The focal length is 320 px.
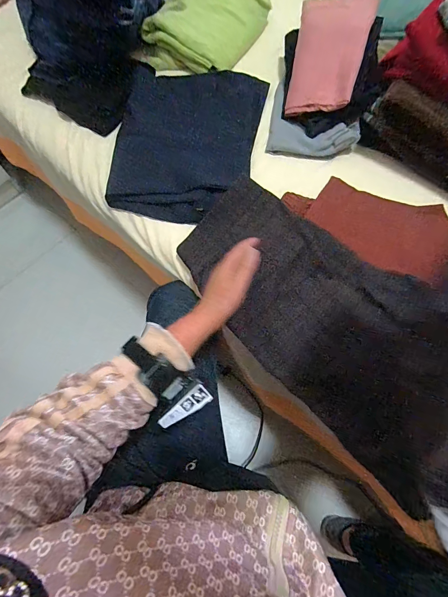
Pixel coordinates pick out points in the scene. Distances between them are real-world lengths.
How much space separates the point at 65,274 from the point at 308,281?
849 millimetres

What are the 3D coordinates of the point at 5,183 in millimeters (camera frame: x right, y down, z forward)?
(-723, -382, 1073)

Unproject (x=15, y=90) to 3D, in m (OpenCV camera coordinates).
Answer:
(-0.405, -0.402, 0.628)

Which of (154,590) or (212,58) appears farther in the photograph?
(212,58)

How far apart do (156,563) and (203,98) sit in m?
0.676

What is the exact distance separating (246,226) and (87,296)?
77.0cm

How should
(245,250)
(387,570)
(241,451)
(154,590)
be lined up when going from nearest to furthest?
(154,590)
(245,250)
(387,570)
(241,451)

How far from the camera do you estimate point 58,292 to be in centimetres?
104.0

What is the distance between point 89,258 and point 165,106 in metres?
0.600

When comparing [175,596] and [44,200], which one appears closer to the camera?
[175,596]

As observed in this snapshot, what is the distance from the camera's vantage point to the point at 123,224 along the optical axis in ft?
1.879

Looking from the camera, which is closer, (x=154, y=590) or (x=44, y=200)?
(x=154, y=590)

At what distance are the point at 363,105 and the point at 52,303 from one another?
98.5cm

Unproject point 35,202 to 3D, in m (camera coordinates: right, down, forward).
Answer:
(-0.637, -0.322, 1.093)

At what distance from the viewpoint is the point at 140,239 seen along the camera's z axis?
0.561 m

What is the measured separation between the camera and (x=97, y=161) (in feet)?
1.903

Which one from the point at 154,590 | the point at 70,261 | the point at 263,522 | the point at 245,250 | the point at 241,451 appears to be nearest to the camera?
the point at 154,590

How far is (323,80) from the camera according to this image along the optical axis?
52.2cm

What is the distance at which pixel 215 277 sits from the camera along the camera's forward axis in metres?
0.398

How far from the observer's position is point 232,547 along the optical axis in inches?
9.23

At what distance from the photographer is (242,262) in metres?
0.393

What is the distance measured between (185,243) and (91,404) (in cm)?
27.4

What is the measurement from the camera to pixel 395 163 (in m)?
0.545
